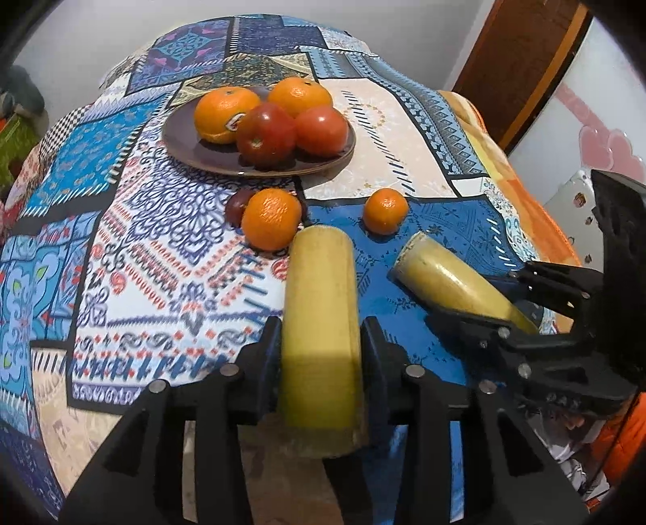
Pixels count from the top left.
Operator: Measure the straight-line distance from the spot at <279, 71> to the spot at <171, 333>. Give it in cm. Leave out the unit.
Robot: 41.7
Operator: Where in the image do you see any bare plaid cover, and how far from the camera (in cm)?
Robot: Can't see any bare plaid cover
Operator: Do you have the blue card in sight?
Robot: Nope
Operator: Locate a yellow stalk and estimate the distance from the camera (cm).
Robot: <320, 323>, 9.7 cm
